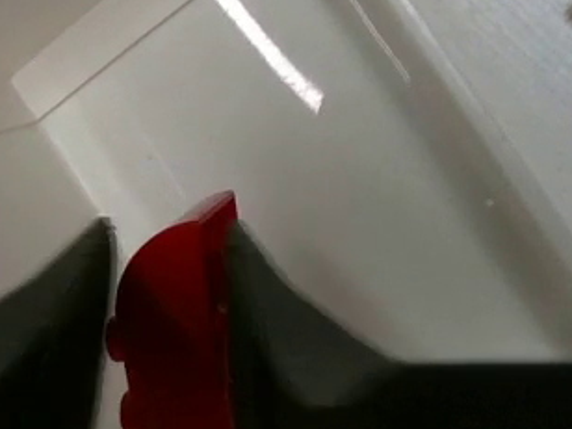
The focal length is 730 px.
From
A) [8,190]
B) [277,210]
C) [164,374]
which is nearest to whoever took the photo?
[164,374]

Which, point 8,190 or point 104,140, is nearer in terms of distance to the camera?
point 8,190

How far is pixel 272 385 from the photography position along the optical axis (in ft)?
0.234

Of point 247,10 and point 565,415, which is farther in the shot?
point 247,10

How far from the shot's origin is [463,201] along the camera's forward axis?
24.5 cm

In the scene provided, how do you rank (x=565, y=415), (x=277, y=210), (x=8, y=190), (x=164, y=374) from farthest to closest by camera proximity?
(x=277, y=210)
(x=8, y=190)
(x=164, y=374)
(x=565, y=415)

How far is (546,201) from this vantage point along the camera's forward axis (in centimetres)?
20.6

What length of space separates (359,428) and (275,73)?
21.3 cm

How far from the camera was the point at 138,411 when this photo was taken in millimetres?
138

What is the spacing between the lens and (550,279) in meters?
0.244

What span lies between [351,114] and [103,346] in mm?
141

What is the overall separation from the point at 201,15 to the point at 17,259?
0.103m

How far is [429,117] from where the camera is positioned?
0.241m

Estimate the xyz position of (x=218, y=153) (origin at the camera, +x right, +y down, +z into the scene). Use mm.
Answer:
(-24, -22, 257)

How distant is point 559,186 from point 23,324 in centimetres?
19.4

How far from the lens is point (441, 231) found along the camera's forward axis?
249mm

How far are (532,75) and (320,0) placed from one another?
0.071 m

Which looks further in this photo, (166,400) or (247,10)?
(247,10)

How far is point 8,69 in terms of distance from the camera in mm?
254

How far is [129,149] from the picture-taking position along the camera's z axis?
0.263m

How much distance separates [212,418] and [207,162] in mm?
135

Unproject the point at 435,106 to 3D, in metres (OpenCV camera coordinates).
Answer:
(0.048, -0.035, 0.240)

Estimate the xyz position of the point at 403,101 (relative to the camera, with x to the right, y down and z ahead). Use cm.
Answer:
(3.8, -3.7, 24.1)
